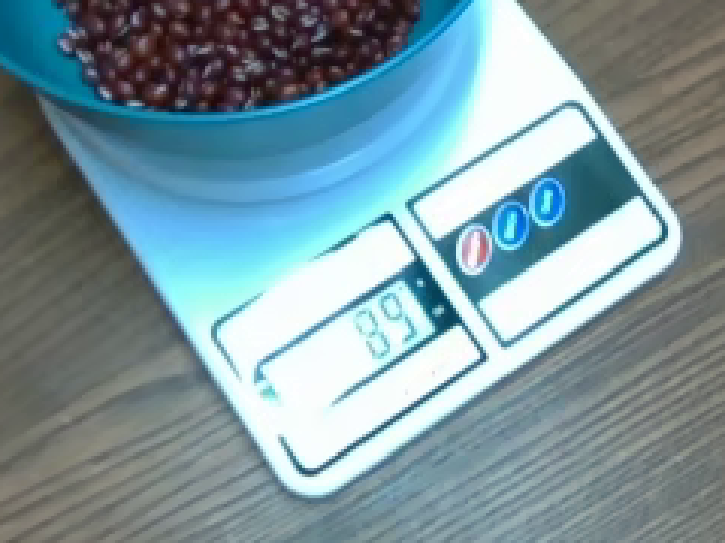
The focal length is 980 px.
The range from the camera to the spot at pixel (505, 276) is 31 cm.
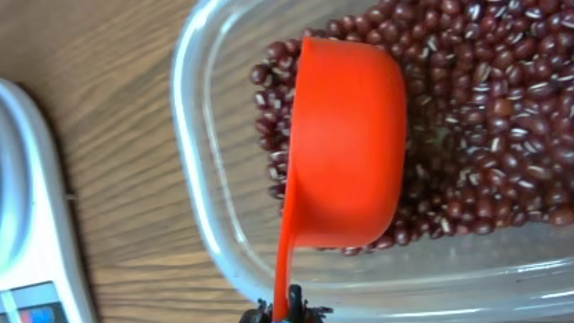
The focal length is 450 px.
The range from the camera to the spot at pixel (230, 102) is 24 cm.
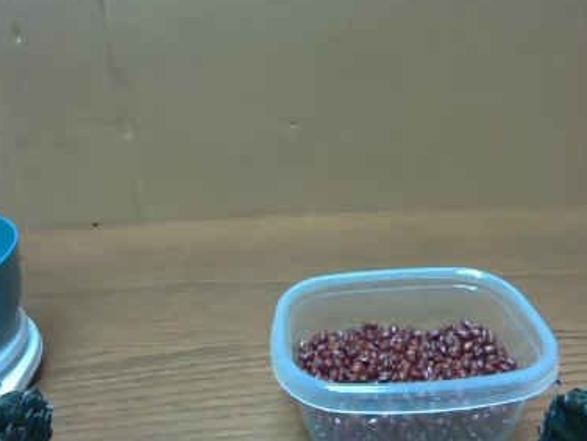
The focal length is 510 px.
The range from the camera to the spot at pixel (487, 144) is 60 cm.
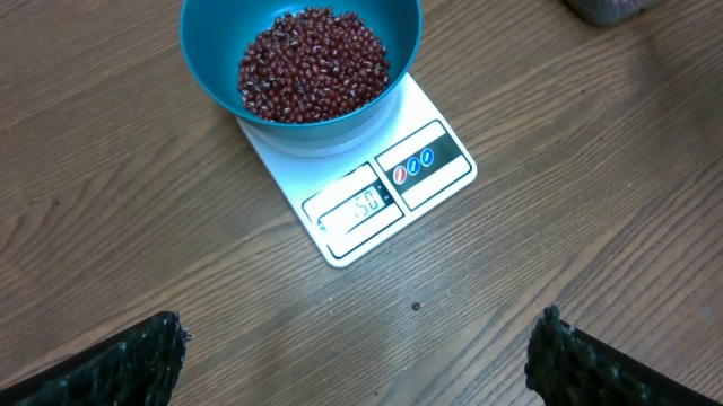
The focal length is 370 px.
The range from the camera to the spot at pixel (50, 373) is 6 cm.
